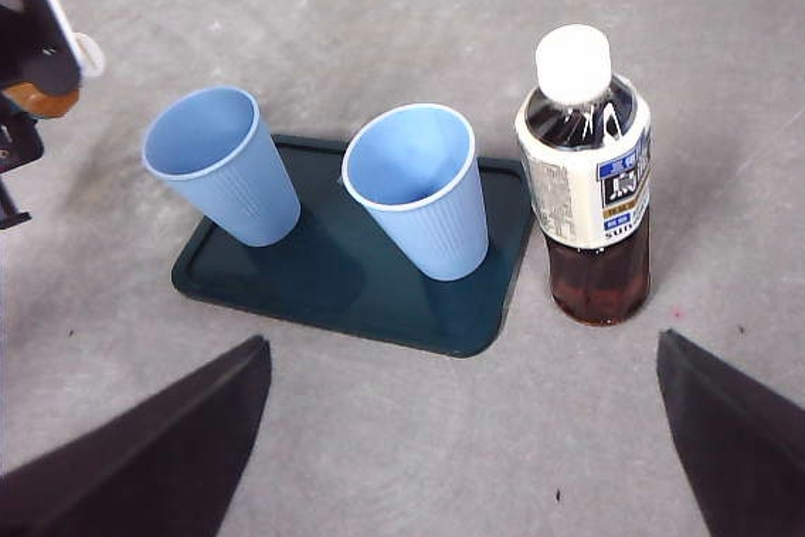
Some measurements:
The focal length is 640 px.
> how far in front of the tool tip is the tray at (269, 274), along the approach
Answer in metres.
0.327 metres in the pointing direction.
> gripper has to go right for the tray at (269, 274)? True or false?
False.
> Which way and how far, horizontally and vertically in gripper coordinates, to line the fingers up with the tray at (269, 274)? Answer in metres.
Go 0.147 metres left and 0.155 metres down.
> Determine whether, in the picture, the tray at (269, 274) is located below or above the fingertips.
In the picture, the tray at (269, 274) is above the fingertips.
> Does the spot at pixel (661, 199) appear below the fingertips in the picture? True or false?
False.
